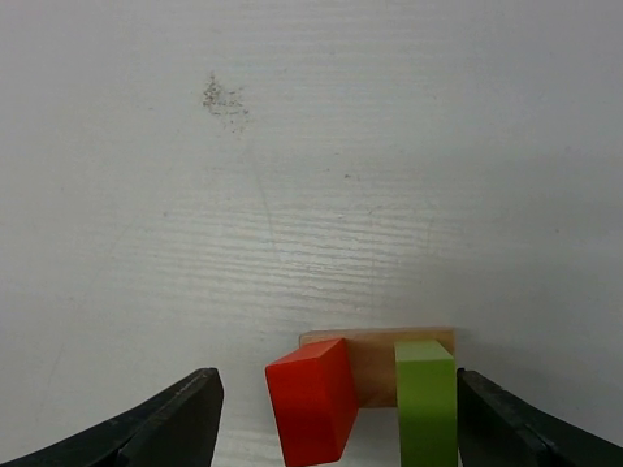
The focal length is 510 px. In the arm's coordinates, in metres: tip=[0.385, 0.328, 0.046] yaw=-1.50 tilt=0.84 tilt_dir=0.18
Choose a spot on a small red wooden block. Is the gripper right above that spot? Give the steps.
Small red wooden block: at (310, 380)
Spot straight below the gripper: (333, 381)
Offset right in the image ≈ -0.001 m
Offset up in the image ≈ 0.006 m
Image right, in the arm's axes = (cos(yaw), sin(yaw)) = (cos(-1.50), sin(-1.50)) = (0.071, -0.997)
Image up, in the arm's axes = (-sin(yaw), cos(yaw)) = (0.997, 0.071)
Move = offset right × image right + offset up × image up = -0.001 × (0.071, -0.997) + 0.006 × (0.997, 0.071) = (0.006, 0.001) m
New position = tip + move = (0.385, 0.328) + (0.006, 0.001) = (0.391, 0.329) m
Distance to move = √(0.006² + 0.001²) = 0.006 m
Lined up (within 0.02 m)? 0.006 < 0.02, so yes
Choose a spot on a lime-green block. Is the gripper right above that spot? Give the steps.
Lime-green block: at (425, 371)
Spot straight below the gripper: (333, 381)
Offset right in the image ≈ 0.026 m
Offset up in the image ≈ 0.008 m
Image right, in the arm's axes = (cos(yaw), sin(yaw)) = (cos(-1.50), sin(-1.50)) = (0.071, -0.997)
Image up, in the arm's axes = (-sin(yaw), cos(yaw)) = (0.997, 0.071)
Move = offset right × image right + offset up × image up = 0.026 × (0.071, -0.997) + 0.008 × (0.997, 0.071) = (0.010, -0.025) m
New position = tip + move = (0.385, 0.328) + (0.010, -0.025) = (0.395, 0.303) m
Distance to move = √(0.010² + (-0.025)²) = 0.027 m
Lined up (within 0.02 m)? 0.027 ≥ 0.02, so no
